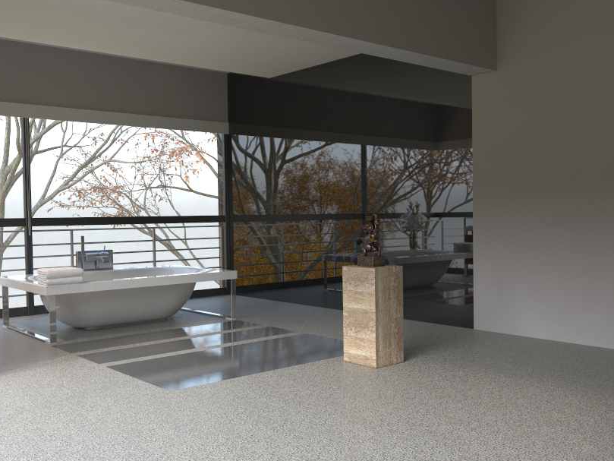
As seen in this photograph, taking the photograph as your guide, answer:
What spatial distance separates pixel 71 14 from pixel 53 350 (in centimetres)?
280

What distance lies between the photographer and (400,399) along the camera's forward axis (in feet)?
12.7

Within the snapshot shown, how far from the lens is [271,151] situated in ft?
27.7

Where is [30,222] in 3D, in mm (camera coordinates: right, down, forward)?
(-3054, -92, 7511)

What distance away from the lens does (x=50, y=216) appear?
900 centimetres

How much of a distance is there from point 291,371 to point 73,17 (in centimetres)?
355

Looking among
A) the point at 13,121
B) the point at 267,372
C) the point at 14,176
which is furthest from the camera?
the point at 14,176

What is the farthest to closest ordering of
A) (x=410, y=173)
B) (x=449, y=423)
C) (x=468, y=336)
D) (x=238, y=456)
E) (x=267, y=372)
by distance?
1. (x=410, y=173)
2. (x=468, y=336)
3. (x=267, y=372)
4. (x=449, y=423)
5. (x=238, y=456)

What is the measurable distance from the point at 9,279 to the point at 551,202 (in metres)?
5.01

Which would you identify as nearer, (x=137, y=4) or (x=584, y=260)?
(x=137, y=4)

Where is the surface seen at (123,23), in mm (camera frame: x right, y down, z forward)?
(-1624, -1826, 6002)

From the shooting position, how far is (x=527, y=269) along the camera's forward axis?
5.71 m

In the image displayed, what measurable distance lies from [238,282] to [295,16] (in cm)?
516

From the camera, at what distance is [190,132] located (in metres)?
11.0

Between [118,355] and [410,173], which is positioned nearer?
[118,355]

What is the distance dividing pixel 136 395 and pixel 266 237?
15.1ft

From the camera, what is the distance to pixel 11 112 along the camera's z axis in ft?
24.1

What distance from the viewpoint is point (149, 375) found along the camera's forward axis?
4.58 meters

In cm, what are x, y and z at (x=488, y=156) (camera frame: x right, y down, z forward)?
(162, -66, 599)

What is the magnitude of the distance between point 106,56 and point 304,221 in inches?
120

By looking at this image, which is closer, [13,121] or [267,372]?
[267,372]

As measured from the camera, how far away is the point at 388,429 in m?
3.33

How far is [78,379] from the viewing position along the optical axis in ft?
14.8
